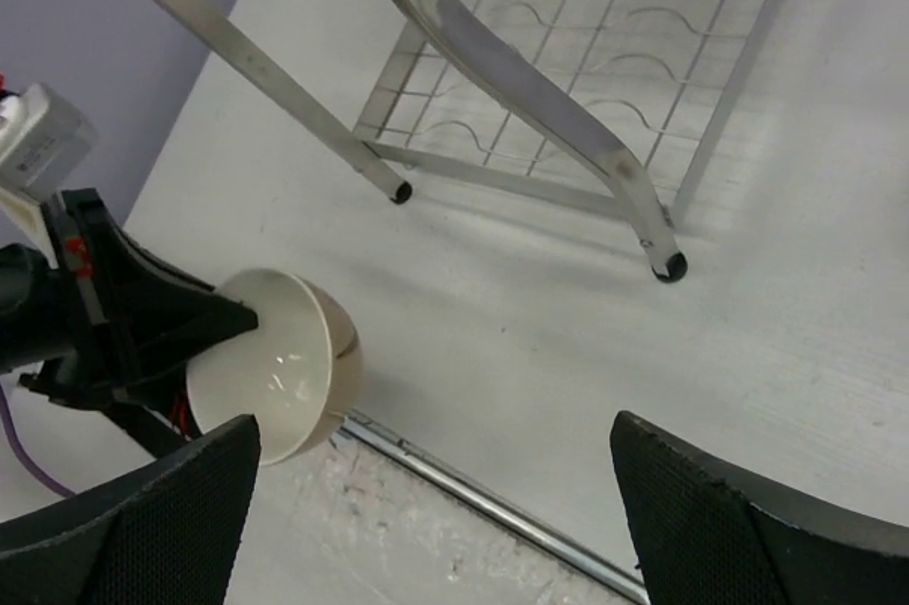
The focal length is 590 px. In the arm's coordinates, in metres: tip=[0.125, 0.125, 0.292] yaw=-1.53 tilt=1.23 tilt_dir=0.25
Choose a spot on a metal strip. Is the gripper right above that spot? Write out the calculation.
Metal strip: pixel (489, 498)
Where the gripper would land: (656, 472)
Offset right in the image ~ -0.119 m
Offset up in the image ~ -0.014 m
Image right, in the arm's axes = (cos(yaw), sin(yaw)) = (cos(-1.53), sin(-1.53)) = (0.041, -0.999)
Image up, in the arm's axes = (-sin(yaw), cos(yaw)) = (0.999, 0.041)
Move = offset right * image right + offset up * image up = -0.119 * (0.041, -0.999) + (-0.014) * (0.999, 0.041) = (-0.019, 0.118) m
Goal = tip + move = (0.125, 0.125) + (-0.019, 0.118) = (0.106, 0.243) m
Distance to move = sqrt((-0.019)**2 + 0.118**2) = 0.120 m
Lined up (within 0.02 m)? 0.120 >= 0.02, so no
